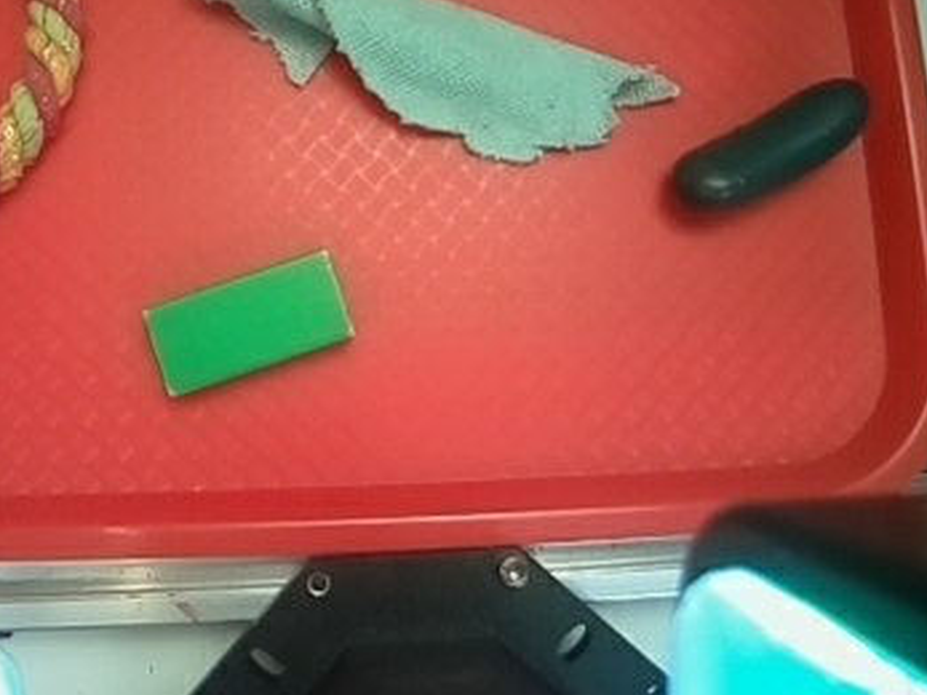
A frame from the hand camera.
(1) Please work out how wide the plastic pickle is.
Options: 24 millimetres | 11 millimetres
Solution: 24 millimetres
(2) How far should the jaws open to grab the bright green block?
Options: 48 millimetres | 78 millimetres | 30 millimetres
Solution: 30 millimetres
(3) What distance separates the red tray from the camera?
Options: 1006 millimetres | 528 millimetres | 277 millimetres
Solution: 277 millimetres
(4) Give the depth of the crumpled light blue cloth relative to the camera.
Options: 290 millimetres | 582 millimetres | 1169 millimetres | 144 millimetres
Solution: 290 millimetres
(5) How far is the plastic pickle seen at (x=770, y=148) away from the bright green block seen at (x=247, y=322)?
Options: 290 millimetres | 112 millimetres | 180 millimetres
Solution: 180 millimetres
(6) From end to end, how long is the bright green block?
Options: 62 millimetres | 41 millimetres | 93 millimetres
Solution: 62 millimetres
